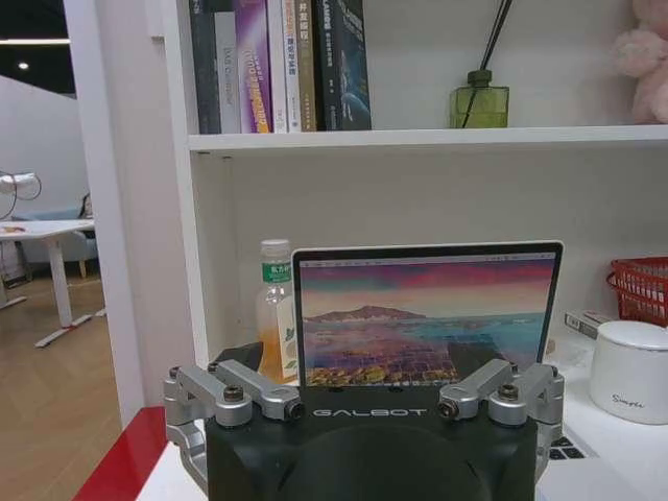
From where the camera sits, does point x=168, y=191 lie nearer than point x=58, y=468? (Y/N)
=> Y.
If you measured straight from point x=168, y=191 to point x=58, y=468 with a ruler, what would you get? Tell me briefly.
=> Roughly 142.7 centimeters in a straight line.
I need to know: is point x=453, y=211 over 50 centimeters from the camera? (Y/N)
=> Y.
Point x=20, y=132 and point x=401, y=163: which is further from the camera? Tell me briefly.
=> It's point x=20, y=132.
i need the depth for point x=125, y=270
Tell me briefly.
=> Roughly 78.0 centimeters.
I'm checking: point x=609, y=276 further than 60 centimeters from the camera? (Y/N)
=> Y.
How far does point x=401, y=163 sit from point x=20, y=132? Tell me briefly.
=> Estimated: 512.1 centimeters.
